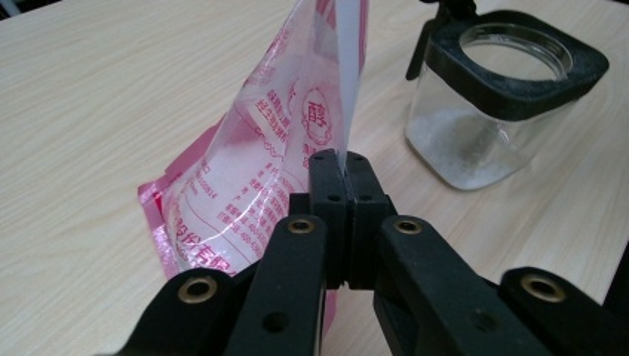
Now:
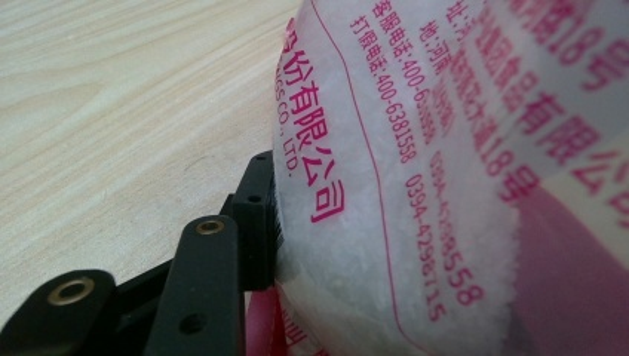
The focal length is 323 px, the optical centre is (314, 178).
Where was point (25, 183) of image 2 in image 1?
[130, 257]
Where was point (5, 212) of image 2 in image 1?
[121, 275]
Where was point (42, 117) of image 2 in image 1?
[133, 215]
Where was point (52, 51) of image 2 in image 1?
[132, 170]
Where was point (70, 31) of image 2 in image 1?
[141, 155]
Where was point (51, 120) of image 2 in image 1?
[138, 217]
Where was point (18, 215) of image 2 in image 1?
[129, 277]
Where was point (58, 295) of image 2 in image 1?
on the gripper
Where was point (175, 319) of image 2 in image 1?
on the gripper
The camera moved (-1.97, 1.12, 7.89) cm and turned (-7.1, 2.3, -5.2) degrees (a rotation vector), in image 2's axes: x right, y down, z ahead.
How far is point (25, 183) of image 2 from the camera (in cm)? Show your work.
In image 1: (130, 257)
Lens distortion: small
With the camera's turn undone = (130, 257) rotated by (7.1, -2.3, 5.2) degrees = (112, 200)
Shift in x = 112 - 25 = 87 px
Pixels from centre = 112 - 314 = -202 px
Depth = (focal length * move right - pixels from centre * move ahead) / shift = (323 * (-1.97) - (-202) * 7.89) / 87 = (-636.31 - (-1593.78)) / 87 = 957.47 / 87 = 11.0 cm
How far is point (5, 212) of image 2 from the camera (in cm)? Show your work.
In image 1: (121, 275)
Lens distortion: small
With the camera's turn undone = (121, 275) rotated by (7.1, -2.3, 5.2) degrees = (102, 216)
Shift in x = 102 - 5 = 97 px
Pixels from centre = 102 - 314 = -212 px
Depth = (focal length * move right - pixels from centre * move ahead) / shift = (323 * (-1.97) - (-212) * 7.89) / 97 = (-636.31 - (-1672.68)) / 97 = 1036.37 / 97 = 10.7 cm
